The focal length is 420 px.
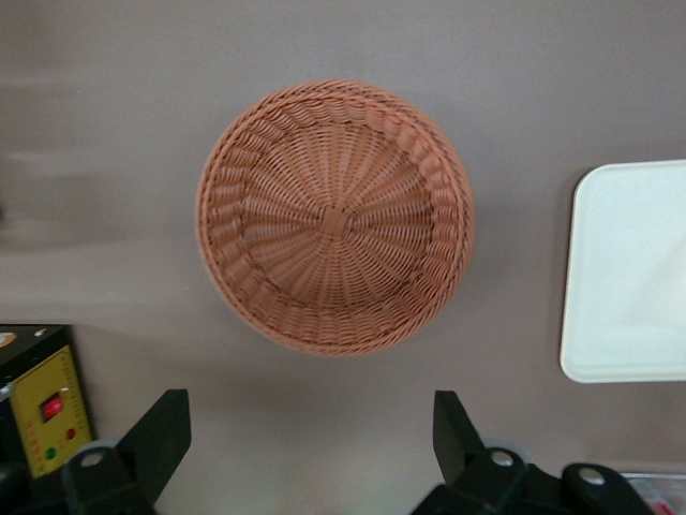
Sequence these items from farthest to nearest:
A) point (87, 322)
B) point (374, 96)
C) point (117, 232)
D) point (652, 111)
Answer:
point (87, 322)
point (117, 232)
point (652, 111)
point (374, 96)

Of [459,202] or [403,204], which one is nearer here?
[459,202]

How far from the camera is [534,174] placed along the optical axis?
0.459 meters

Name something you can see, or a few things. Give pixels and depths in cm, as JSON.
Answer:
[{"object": "empty basket", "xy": [333, 217], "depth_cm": 47.6}]

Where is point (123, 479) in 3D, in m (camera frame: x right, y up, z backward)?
(-0.052, -0.051, -0.097)

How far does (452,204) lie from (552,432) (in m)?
0.357

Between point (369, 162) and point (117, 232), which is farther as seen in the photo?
point (117, 232)

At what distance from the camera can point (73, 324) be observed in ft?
1.826

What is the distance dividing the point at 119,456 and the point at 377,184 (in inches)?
15.30

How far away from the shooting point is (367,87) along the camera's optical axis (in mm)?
391

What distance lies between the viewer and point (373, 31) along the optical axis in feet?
1.406

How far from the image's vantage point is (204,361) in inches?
22.01

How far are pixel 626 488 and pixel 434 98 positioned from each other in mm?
418

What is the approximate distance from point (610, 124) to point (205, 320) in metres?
0.524

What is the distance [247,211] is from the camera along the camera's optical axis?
1.576ft

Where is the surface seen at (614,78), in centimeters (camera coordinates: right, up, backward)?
(27.7, 19.0, -42.6)

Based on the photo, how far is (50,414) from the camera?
0.516 meters

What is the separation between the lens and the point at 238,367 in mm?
558
